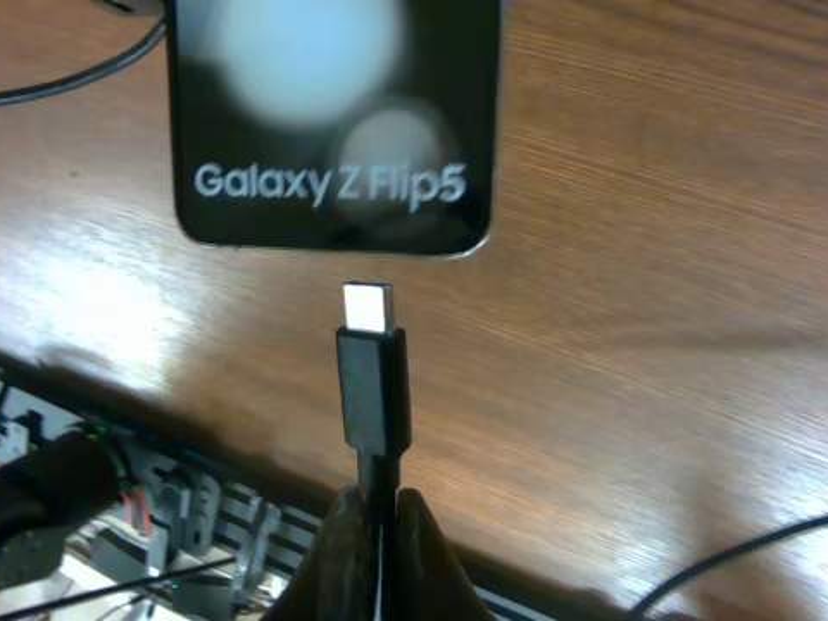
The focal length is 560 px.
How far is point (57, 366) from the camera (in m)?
0.43
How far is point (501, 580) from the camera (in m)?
0.36
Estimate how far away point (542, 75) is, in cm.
29.0
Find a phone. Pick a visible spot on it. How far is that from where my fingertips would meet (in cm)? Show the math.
Where the fingertips would meet: pixel (387, 515), depth ≈ 9.5 cm
Phone: pixel (333, 92), depth ≈ 11.3 cm
Forward = object depth - fingertip depth = 11.3 - 9.5 = 1.8 cm
Right of the fingertips ≈ -1.1 cm
Down from the fingertips ≈ -7.9 cm
Distance = √(forward² + right² + down²) = √(1.8² + (-1.1)² + (-7.9)²) = 8.2 cm
